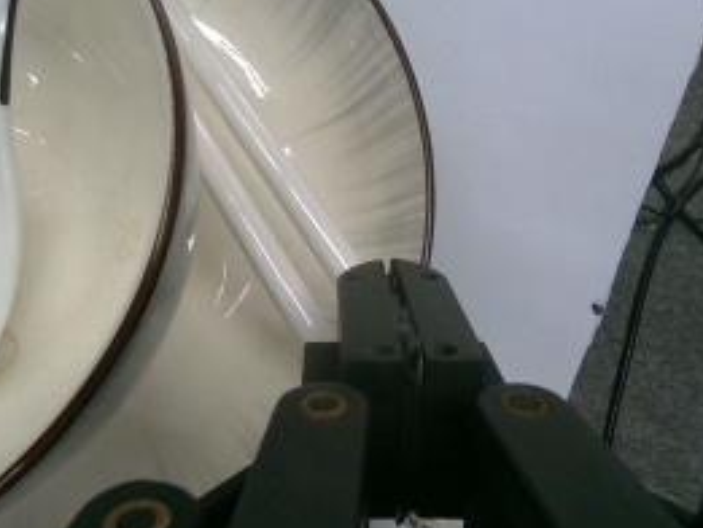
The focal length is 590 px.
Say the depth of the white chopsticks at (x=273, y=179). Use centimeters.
14.3
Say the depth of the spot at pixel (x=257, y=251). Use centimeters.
14.0
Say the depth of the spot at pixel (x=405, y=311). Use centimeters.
9.2
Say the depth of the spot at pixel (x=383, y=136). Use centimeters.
13.6
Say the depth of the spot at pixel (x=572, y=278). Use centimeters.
16.1
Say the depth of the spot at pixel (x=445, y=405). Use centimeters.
7.8
